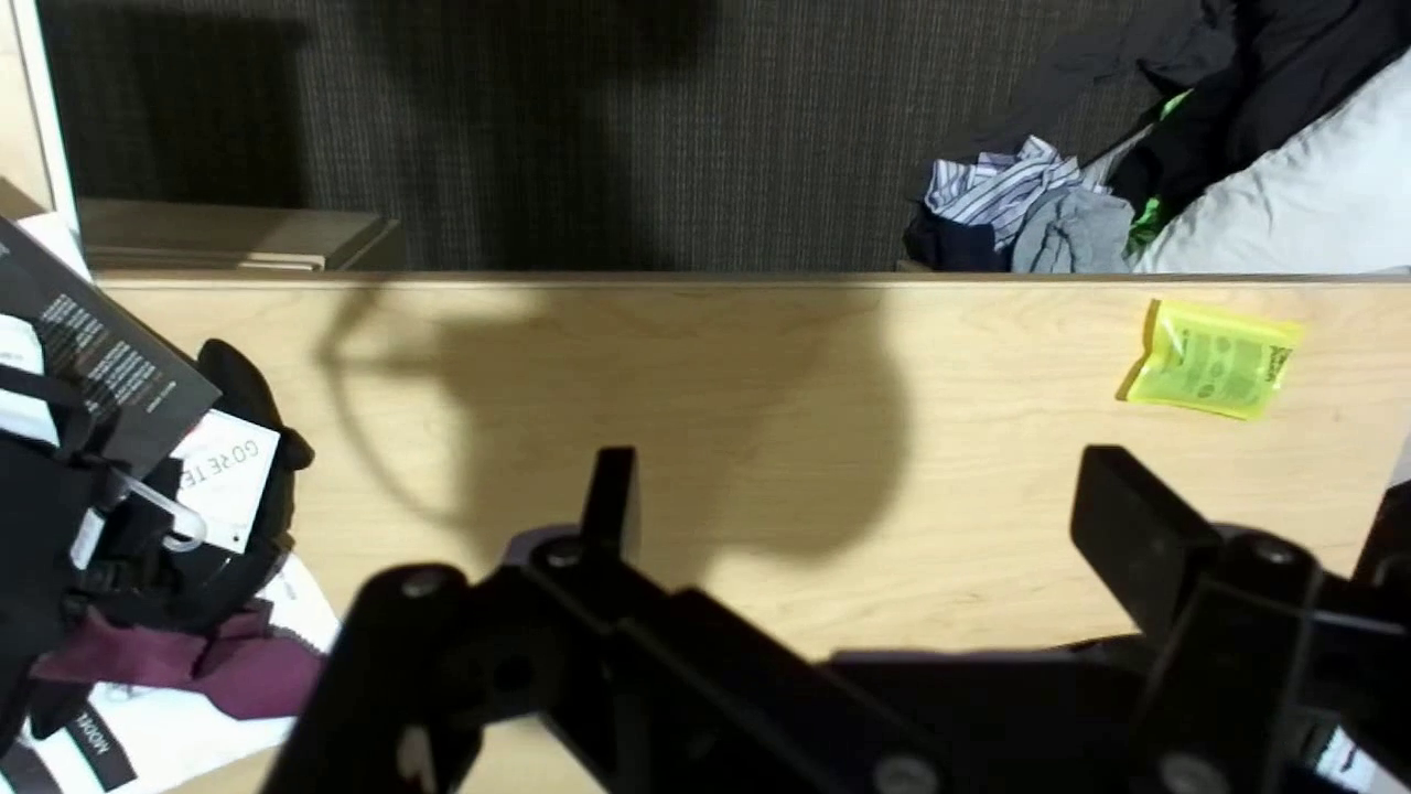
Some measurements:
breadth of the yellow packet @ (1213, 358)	6.1cm
